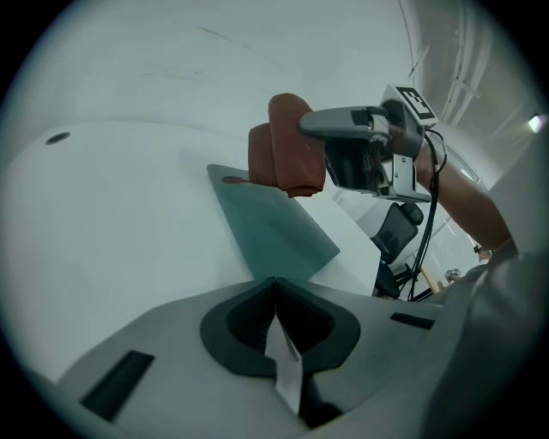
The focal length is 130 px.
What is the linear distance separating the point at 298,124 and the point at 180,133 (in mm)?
340

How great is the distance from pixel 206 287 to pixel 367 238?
0.46 metres

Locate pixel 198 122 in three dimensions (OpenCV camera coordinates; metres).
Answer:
(-0.256, -0.323, 0.334)

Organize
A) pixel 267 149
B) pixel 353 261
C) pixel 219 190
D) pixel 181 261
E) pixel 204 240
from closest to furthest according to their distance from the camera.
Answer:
pixel 181 261 → pixel 204 240 → pixel 267 149 → pixel 219 190 → pixel 353 261

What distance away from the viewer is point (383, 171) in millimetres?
120

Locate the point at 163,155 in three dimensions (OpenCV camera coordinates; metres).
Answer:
(-0.202, -0.114, 0.176)

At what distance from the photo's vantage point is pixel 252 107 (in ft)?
1.28

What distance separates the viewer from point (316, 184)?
0.14 meters

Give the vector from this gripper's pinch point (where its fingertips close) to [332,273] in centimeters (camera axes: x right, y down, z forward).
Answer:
(7.8, 3.0, 6.8)

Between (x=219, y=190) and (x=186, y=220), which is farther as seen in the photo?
(x=219, y=190)

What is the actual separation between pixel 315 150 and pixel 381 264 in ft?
4.87

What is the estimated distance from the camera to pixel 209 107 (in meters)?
0.32

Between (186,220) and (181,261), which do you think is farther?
(186,220)

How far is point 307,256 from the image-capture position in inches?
6.67

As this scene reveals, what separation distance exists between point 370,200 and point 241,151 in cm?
213.6

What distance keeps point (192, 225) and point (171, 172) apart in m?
0.11

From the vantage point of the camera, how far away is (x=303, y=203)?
0.30 metres

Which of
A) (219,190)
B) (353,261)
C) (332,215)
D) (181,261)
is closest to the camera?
(181,261)

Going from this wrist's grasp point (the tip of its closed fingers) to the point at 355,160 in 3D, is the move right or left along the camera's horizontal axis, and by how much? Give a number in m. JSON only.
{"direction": "right", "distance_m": 0.106}

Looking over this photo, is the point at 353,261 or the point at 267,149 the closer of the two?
the point at 267,149

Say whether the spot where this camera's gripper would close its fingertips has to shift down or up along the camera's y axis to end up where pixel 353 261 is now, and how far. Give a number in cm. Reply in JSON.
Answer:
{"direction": "down", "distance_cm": 3.3}

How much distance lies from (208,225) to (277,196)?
0.13 meters

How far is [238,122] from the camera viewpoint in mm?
408

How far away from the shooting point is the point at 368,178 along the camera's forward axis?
160mm

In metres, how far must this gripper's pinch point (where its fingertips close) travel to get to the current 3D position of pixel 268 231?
0.07

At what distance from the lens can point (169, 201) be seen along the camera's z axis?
128 millimetres

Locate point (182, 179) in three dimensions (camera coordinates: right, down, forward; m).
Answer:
(-0.137, -0.058, 0.162)
